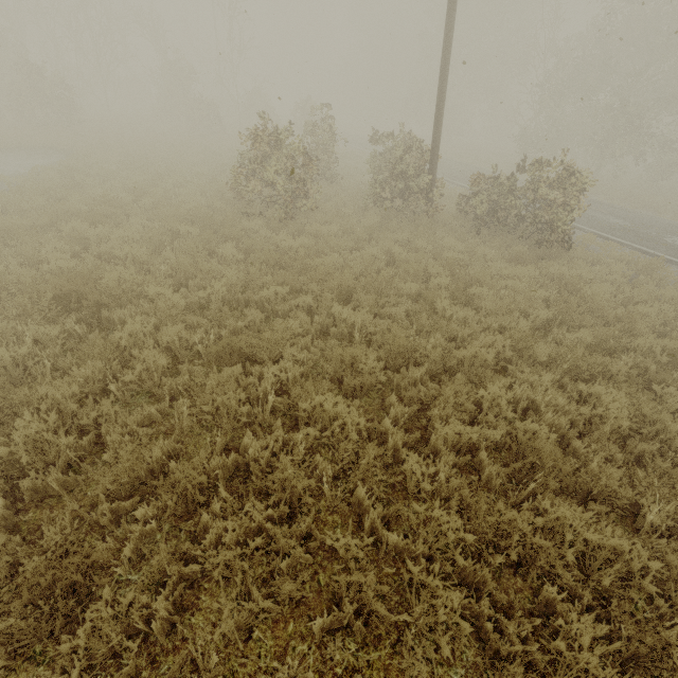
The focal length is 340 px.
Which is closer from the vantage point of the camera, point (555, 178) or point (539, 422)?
point (539, 422)

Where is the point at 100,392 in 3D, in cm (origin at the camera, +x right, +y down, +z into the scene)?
(-324, 73, 460)

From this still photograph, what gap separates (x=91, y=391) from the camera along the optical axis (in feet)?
14.7

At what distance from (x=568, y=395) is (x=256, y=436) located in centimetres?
489

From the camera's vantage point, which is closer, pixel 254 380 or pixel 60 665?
pixel 60 665

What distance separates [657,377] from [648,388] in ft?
0.96

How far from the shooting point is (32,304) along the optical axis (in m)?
5.82

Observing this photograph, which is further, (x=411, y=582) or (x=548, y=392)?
(x=548, y=392)

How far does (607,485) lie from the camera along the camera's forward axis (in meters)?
3.98

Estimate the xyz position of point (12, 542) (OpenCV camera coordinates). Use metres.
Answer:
(-2.88, 1.79, 2.98)

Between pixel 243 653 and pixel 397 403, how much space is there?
3.04m

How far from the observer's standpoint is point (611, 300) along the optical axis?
26.4 ft

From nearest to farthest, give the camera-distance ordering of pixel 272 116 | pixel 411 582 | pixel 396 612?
1. pixel 396 612
2. pixel 411 582
3. pixel 272 116

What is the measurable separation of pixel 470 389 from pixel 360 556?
307 cm

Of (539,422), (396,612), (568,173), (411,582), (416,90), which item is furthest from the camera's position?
(416,90)

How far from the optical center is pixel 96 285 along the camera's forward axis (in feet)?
19.3

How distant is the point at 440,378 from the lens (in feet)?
18.9

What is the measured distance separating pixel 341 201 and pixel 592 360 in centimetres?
977

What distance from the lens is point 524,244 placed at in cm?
1152
